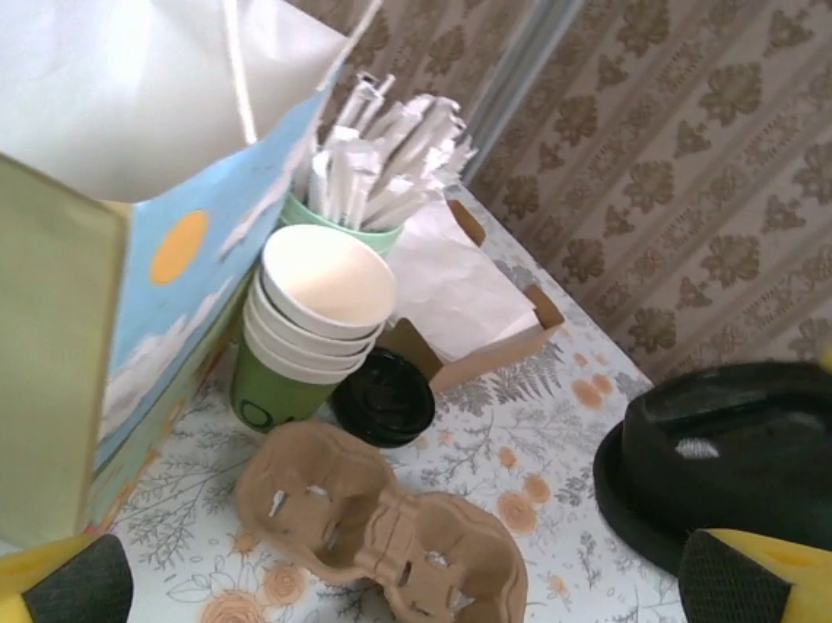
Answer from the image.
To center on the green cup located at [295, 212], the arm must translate left.
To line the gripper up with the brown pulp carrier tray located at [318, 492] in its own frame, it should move 0.059 m left and 0.211 m down.
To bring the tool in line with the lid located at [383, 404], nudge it left.
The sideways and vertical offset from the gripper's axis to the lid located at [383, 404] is 0.012 m left and 0.183 m down.
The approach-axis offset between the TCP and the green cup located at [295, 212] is 0.323 m.
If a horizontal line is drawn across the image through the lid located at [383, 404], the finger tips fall below it.
